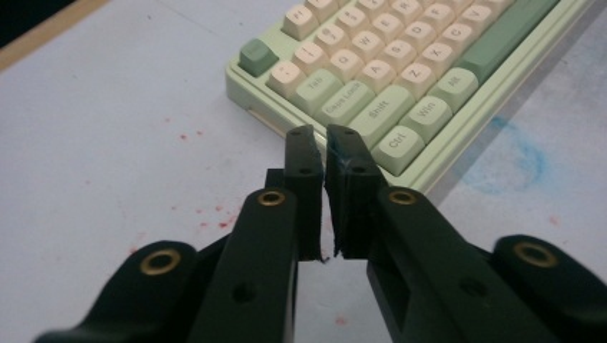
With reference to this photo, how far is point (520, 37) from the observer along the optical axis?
0.559 ft

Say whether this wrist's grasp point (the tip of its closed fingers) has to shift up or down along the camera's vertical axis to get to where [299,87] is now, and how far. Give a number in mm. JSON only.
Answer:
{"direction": "up", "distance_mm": 42}

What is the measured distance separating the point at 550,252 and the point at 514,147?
0.12 metres

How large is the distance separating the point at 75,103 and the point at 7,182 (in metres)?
0.08

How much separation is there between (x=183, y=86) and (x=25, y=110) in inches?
5.83

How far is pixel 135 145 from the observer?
0.720 ft

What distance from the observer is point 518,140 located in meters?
0.17

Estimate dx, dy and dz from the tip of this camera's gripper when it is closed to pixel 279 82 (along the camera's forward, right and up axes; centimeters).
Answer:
(6.7, -1.8, 4.6)

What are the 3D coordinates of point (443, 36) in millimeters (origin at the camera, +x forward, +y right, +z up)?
(174, 78, 76)

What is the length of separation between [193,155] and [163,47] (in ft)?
0.42

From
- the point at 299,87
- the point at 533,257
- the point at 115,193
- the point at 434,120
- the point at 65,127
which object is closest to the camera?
the point at 533,257

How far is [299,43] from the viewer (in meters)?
0.20

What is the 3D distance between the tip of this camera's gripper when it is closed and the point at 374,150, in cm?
5.2

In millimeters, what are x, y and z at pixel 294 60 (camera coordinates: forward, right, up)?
(182, -6, 65)

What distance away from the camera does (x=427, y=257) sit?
0.192 feet

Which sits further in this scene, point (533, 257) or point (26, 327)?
point (26, 327)

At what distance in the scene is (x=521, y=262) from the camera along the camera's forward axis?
0.195 ft

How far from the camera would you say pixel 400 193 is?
0.08m

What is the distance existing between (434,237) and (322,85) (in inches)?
4.88

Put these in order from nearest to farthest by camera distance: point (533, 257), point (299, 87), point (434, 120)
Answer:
point (533, 257) → point (434, 120) → point (299, 87)

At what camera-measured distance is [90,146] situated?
8.96 inches

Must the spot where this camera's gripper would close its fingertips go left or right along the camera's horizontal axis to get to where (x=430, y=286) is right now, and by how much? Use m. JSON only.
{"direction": "right", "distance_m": 0.017}

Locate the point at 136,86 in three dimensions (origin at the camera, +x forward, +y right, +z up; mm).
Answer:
(253, -137, 70)

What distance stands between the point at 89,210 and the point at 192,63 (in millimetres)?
135

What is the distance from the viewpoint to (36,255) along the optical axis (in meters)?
0.19

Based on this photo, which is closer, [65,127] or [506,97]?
[506,97]
